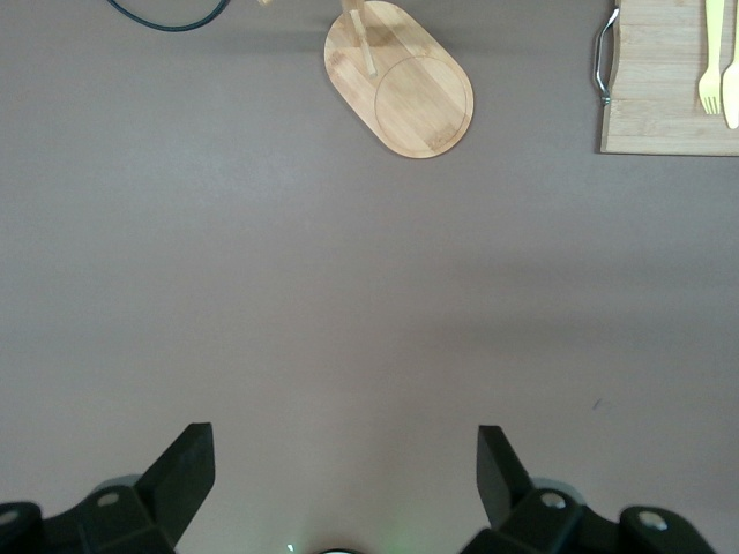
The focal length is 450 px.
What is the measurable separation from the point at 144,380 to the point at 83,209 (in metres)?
0.257

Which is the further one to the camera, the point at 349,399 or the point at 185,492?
the point at 349,399

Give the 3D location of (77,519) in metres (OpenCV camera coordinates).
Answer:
(-0.066, 0.054, 0.100)

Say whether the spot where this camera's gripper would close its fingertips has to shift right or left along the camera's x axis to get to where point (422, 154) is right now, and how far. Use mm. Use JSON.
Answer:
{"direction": "right", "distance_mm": 75}

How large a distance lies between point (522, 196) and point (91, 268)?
2.000 ft

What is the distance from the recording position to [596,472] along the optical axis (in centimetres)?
67.3

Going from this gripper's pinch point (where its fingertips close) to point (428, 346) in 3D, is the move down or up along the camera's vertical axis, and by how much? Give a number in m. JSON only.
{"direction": "down", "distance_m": 0.031}

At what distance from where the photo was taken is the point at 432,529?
69.1 cm

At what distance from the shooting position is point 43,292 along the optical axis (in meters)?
0.634

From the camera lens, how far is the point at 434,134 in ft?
1.923

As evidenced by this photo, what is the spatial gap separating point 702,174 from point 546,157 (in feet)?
0.703

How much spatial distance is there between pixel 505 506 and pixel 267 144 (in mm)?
568

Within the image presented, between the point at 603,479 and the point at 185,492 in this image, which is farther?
the point at 603,479

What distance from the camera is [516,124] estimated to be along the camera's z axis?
593 millimetres

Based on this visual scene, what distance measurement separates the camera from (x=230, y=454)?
2.208 feet

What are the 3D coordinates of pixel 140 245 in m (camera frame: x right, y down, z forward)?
(-0.326, -0.051, 0.623)

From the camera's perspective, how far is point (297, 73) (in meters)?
0.584

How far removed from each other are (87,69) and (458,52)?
49.0cm

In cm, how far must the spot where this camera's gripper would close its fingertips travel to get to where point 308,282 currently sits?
47.6

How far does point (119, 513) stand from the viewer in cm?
10.0

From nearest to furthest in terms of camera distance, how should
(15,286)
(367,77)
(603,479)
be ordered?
1. (367,77)
2. (15,286)
3. (603,479)

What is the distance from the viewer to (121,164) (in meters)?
0.605

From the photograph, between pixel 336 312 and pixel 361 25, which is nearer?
pixel 361 25

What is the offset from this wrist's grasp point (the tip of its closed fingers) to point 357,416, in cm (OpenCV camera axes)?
(-1.3, 13.6, 49.7)

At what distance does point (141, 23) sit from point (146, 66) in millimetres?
52

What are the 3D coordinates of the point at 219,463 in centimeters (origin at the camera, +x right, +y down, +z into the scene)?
(-23.2, 27.5, 67.5)

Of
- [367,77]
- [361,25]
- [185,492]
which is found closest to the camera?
[185,492]
